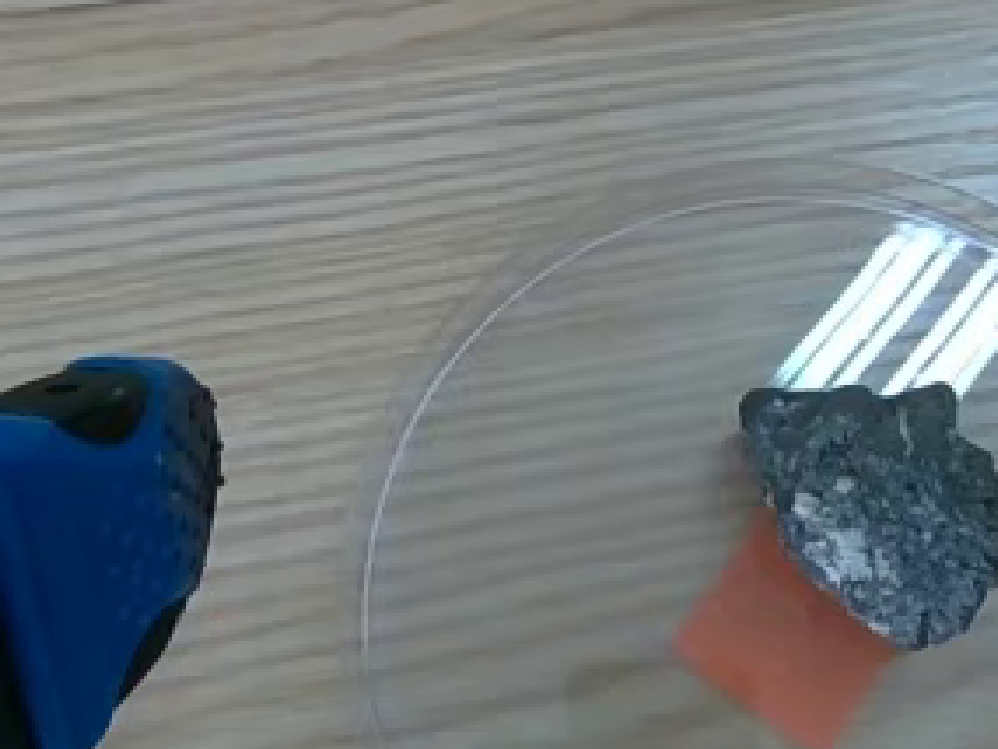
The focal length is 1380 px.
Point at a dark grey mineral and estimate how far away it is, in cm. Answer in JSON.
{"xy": [884, 498], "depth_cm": 14.0}
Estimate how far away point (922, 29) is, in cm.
16.1
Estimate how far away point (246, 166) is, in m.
0.16
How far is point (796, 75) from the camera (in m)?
0.16
